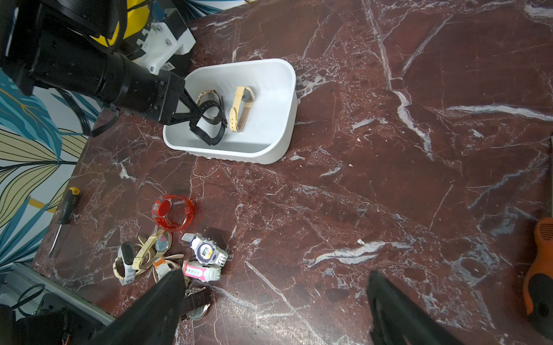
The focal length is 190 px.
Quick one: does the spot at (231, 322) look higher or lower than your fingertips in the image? lower
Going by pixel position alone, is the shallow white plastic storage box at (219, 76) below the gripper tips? no
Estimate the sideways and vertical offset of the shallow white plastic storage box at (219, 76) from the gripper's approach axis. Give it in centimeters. left 10.4, up 7.1
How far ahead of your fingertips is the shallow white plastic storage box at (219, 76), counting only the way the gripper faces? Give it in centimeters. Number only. 35.5
